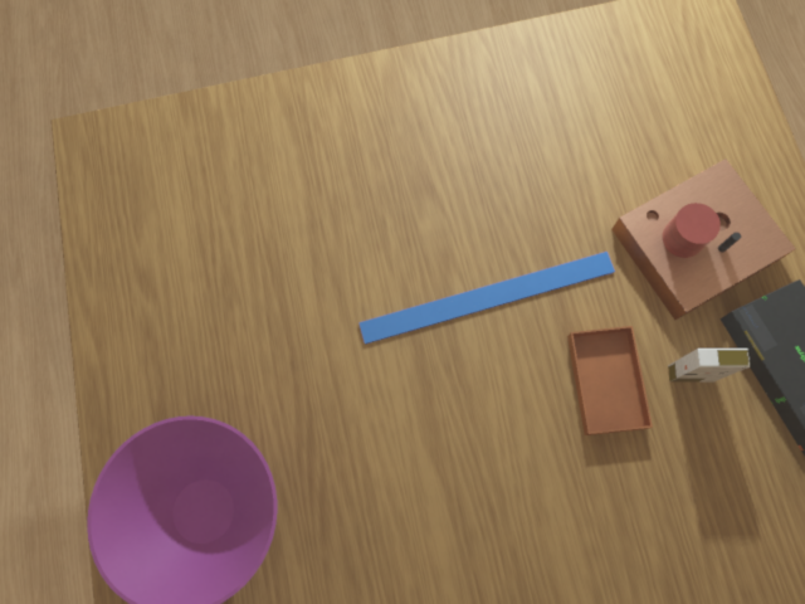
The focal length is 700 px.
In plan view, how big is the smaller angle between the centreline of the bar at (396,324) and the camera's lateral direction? 16 deg
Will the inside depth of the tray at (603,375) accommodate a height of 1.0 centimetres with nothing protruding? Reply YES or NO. YES
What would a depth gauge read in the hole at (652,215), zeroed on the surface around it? 0.6 centimetres
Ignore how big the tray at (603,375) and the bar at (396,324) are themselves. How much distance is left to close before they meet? 5.1 centimetres
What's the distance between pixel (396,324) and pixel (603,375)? 21.3 centimetres
